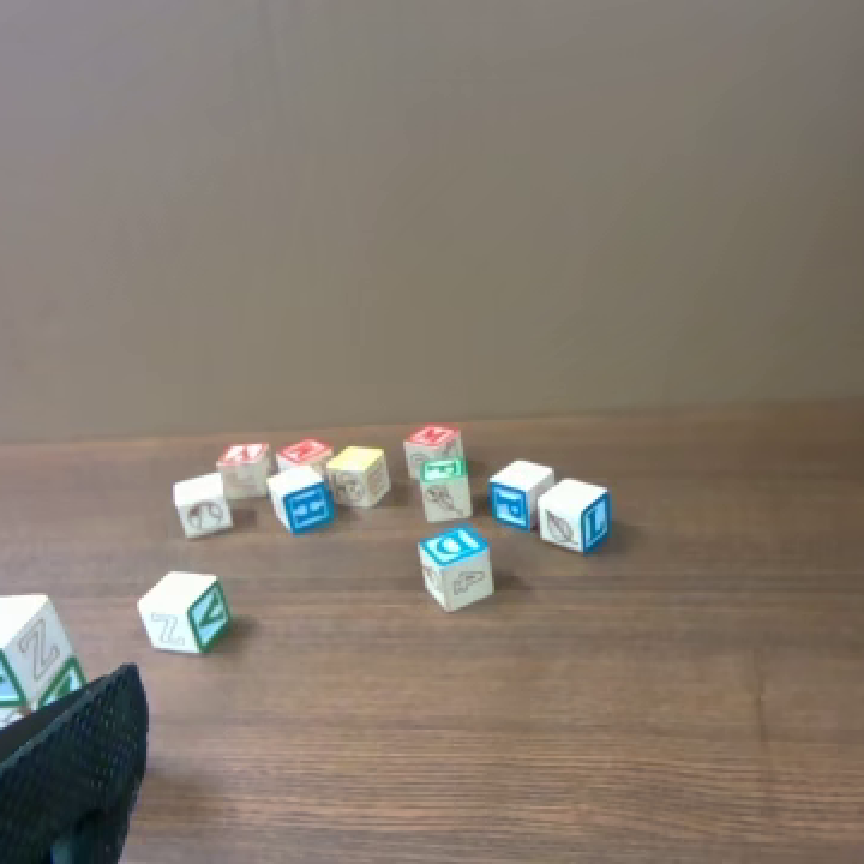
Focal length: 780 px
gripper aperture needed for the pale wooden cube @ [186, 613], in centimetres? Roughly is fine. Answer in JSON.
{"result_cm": 4}
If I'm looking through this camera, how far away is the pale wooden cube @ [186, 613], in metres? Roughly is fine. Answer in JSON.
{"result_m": 0.40}
